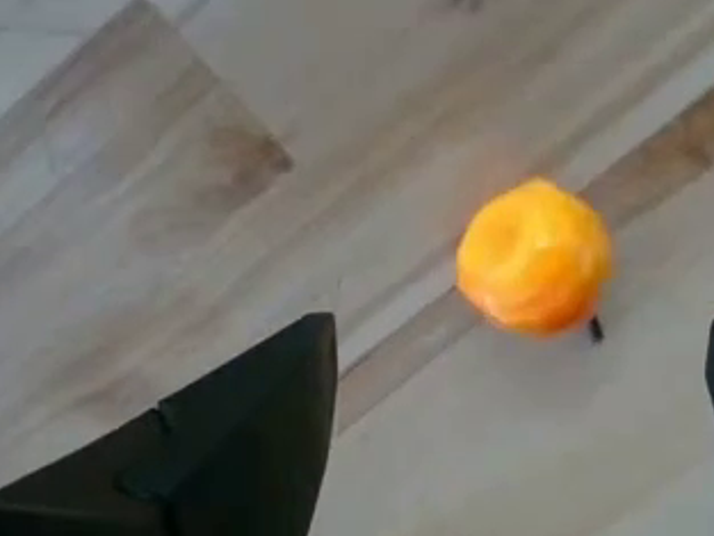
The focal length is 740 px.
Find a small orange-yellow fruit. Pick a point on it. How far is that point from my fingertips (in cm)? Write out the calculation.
Where the fingertips would meet: pixel (521, 355), depth ~ 11.0 cm
Small orange-yellow fruit: pixel (534, 240), depth ~ 14.4 cm
Ahead = object depth - fingertip depth = 14.4 - 11.0 = 3.4 cm
Right of the fingertips ~ 0.6 cm
Down from the fingertips ~ -1.6 cm
Distance = sqrt(ahead**2 + right**2 + down**2) = sqrt(3.4**2 + 0.6**2 + (-1.6)**2) = 3.8 cm
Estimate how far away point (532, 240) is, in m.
0.144
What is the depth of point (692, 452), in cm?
20.8
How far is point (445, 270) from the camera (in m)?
0.171
